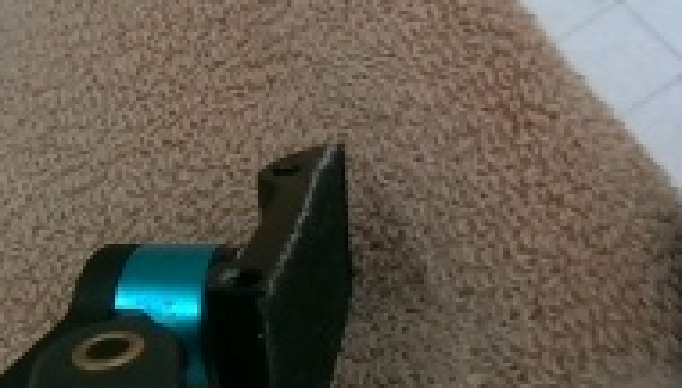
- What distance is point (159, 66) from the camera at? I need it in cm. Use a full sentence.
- Looking through the camera, point (159, 66) is about 13.0 cm away.
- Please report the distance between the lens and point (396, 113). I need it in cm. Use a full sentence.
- The estimated depth of point (396, 113) from the camera is 11.0 cm.
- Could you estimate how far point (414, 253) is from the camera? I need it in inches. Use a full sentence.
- From where the picture was taken, point (414, 253) is about 3.9 in away.
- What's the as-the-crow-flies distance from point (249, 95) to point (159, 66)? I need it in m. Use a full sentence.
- The Euclidean distance from point (249, 95) to point (159, 66) measures 0.018 m.
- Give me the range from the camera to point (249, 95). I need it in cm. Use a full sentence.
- The depth of point (249, 95) is 12.2 cm.
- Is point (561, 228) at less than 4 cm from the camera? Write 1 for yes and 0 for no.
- 0
